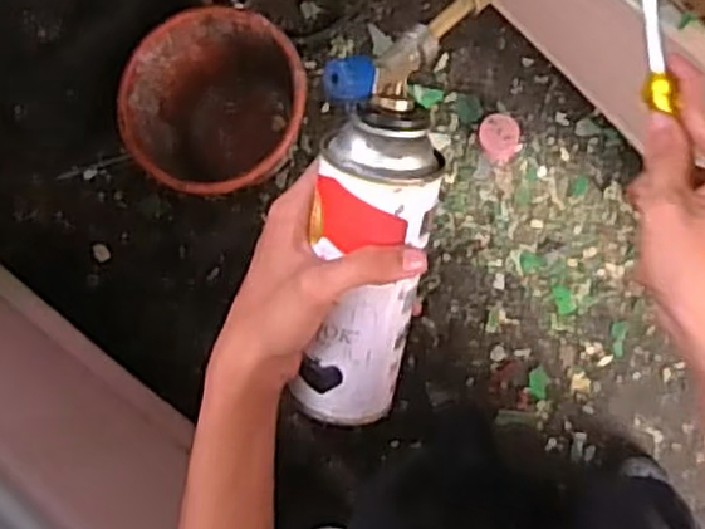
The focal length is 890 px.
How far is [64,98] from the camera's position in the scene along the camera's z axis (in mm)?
1425

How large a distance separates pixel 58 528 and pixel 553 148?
0.97 m

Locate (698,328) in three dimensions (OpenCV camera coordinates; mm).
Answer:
(166, 31, 434)

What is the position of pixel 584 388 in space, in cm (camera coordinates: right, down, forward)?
(35.5, 19.0, 137.6)

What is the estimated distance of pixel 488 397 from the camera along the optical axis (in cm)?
139.5

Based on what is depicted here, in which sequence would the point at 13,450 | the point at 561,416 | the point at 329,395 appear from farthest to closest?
the point at 561,416, the point at 13,450, the point at 329,395

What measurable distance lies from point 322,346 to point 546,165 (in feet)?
3.22

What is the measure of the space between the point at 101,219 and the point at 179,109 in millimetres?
236

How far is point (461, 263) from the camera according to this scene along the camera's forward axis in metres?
1.41

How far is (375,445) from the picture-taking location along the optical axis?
1.44 metres

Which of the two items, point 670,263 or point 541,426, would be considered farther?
point 541,426

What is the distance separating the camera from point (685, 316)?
0.44 metres

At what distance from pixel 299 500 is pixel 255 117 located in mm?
630

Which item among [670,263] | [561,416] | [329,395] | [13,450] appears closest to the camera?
[670,263]

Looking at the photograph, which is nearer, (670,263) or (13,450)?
(670,263)

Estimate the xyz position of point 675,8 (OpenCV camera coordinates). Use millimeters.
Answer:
(226, -179, 628)

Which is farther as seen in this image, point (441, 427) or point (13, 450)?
point (441, 427)

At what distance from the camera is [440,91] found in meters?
1.45

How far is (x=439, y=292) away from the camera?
4.629 ft

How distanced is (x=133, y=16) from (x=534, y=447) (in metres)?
0.95

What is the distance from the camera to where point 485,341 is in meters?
1.40

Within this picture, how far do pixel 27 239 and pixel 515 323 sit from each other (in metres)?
0.81

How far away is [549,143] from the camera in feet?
4.60
